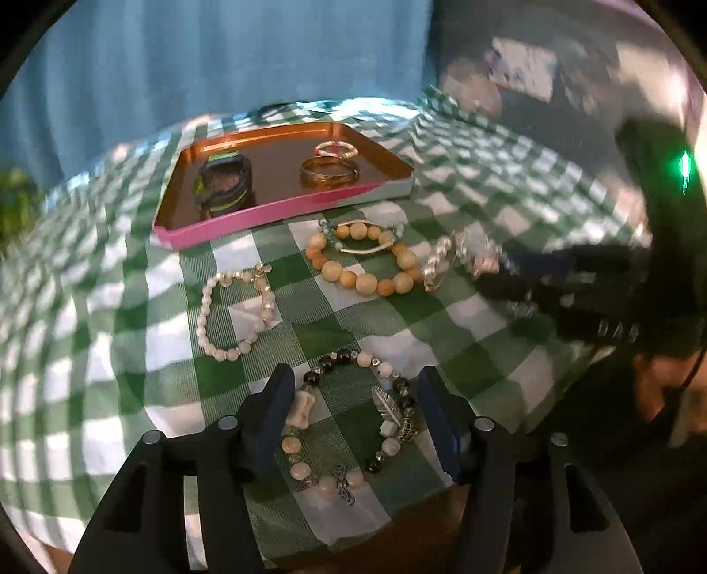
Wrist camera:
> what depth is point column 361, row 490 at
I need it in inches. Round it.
4 inches.
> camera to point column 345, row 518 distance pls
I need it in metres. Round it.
0.09 metres or so.
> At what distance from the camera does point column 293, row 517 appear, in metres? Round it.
Its depth is about 0.08 metres.
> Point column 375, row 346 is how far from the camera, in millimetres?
Close to 141 millimetres.
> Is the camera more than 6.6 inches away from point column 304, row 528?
no
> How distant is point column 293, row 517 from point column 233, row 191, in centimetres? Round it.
Around 23 centimetres, point to point.
